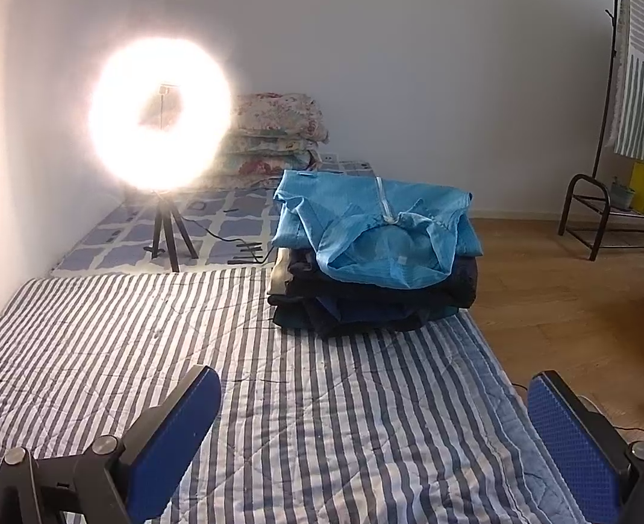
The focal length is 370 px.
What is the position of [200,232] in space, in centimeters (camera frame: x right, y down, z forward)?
(-33.9, -8.1, 98.9)

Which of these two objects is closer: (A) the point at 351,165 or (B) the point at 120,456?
(B) the point at 120,456

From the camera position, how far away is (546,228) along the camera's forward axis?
1.855 meters

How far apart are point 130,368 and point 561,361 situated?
1127 mm

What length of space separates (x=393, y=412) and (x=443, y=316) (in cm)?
23.4

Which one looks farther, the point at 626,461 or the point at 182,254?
the point at 182,254

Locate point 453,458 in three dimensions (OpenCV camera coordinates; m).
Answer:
(0.148, 0.233, 0.371)

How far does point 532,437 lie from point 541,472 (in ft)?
0.187

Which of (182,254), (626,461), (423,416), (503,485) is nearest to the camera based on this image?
(626,461)

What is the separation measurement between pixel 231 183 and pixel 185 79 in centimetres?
61.0

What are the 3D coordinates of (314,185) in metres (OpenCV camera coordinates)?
(-0.015, -0.135, 0.645)

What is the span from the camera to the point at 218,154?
128.2 centimetres

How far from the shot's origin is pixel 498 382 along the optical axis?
1.615ft

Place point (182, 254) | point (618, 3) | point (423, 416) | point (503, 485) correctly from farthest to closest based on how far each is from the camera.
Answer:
point (618, 3) > point (182, 254) > point (423, 416) > point (503, 485)

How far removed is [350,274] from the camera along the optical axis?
1.589ft

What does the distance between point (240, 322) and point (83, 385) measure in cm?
29.8

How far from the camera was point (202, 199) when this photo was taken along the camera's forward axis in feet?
3.974

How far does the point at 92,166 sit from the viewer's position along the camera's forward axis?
1050 millimetres

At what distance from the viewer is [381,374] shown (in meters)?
0.516

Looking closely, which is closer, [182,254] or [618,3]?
[182,254]

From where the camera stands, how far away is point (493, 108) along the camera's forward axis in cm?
171.5

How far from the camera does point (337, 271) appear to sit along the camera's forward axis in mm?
485

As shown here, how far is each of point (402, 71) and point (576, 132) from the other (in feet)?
3.834
